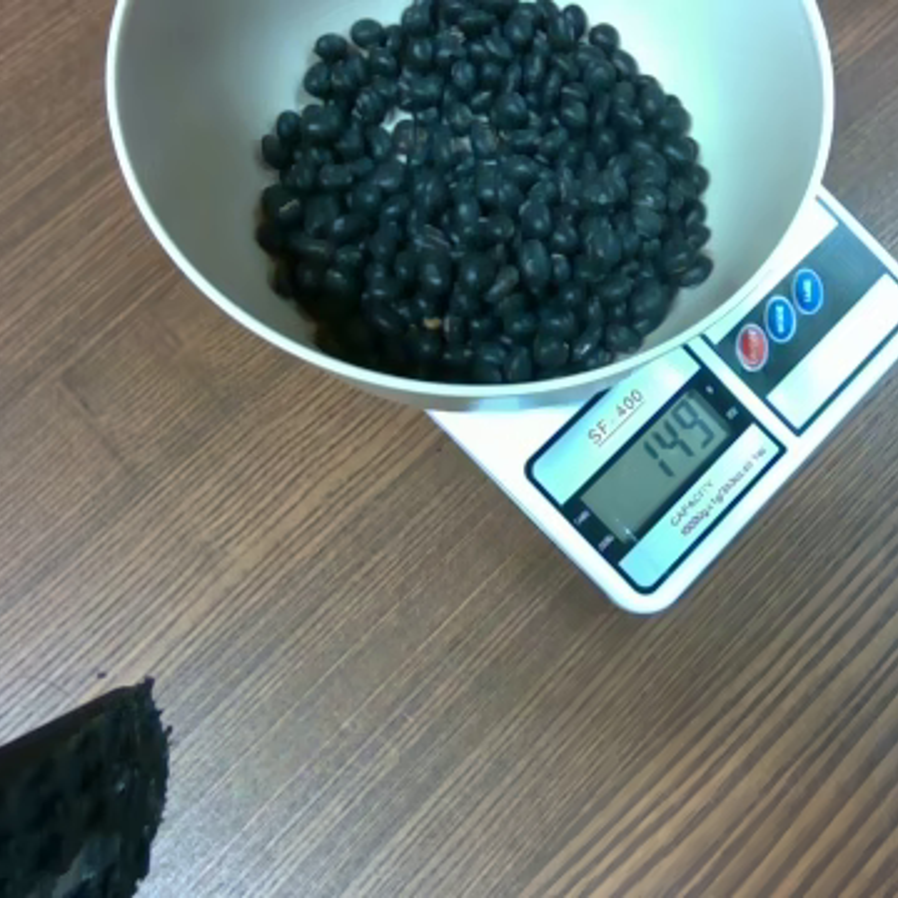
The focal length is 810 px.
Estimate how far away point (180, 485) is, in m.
0.26
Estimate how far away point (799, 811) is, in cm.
25.4
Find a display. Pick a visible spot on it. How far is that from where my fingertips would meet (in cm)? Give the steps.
Where the fingertips would meet: at (553, 738), depth ≈ 9.5 cm
Display: at (677, 445), depth ≈ 25.8 cm
Ahead = object depth − fingertip depth = 25.8 − 9.5 = 16.3 cm
Right of the fingertips ≈ 3.8 cm
Down from the fingertips ≈ -3.6 cm
Straight-line distance = √(ahead² + right² + down²) = √(16.3² + 3.8² + (-3.6)²) = 17.1 cm
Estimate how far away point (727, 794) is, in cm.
25.3
